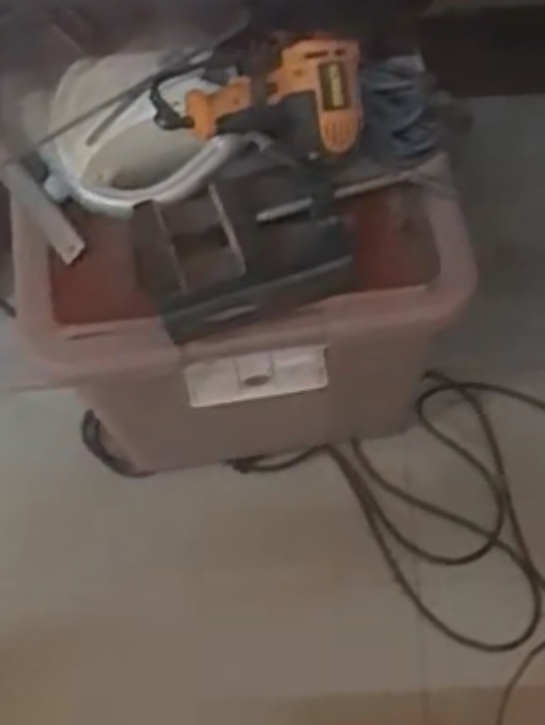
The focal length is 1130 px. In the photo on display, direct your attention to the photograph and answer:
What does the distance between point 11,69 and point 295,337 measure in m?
0.395

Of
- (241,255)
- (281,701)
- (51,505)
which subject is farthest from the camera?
(51,505)

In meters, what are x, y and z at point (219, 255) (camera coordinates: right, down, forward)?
(-0.048, -0.098, 1.019)

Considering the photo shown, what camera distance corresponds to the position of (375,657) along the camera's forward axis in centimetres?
127.2

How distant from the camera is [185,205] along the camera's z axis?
1.059m

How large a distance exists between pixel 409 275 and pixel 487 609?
1.499ft

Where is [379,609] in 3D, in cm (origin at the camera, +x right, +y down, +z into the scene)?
(12.1, 27.9, 130.0)

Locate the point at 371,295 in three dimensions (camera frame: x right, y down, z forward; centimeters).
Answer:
(9.0, -6.1, 102.4)

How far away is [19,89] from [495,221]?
2.519ft

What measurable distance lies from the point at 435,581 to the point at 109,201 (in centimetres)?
57.9

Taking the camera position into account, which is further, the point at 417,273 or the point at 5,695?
the point at 5,695

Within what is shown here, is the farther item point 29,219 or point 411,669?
point 411,669

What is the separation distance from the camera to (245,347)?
3.420ft

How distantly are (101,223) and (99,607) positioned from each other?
0.481 metres

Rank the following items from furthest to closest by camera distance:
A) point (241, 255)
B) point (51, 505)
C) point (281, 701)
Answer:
point (51, 505) → point (281, 701) → point (241, 255)

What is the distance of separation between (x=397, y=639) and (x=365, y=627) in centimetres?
3.8

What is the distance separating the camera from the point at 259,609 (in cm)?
130.6

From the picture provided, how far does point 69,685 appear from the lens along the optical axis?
1.277 meters

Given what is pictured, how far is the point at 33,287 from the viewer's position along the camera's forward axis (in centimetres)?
104.7

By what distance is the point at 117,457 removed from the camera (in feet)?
4.552

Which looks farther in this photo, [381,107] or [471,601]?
[471,601]

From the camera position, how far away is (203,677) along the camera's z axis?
4.172ft

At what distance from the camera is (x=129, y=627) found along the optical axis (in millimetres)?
1300
